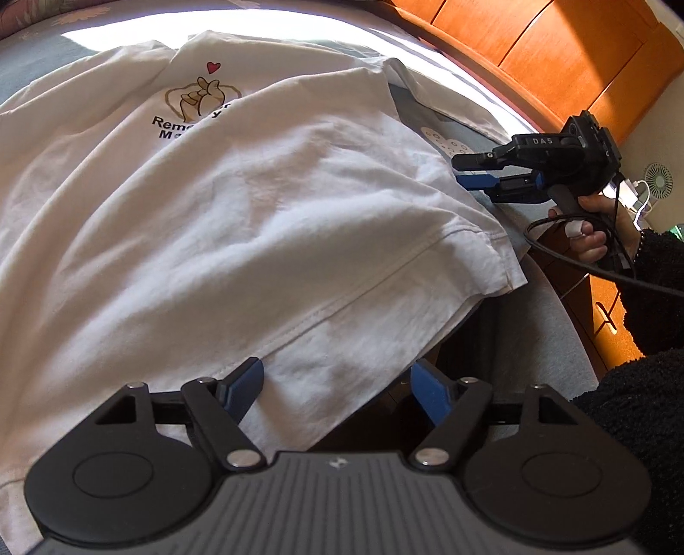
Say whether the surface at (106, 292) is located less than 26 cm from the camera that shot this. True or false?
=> True
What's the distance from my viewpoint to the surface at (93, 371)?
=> Approx. 11.9 cm
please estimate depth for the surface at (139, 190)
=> Approx. 17.3 cm
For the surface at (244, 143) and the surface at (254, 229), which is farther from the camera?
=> The surface at (244, 143)
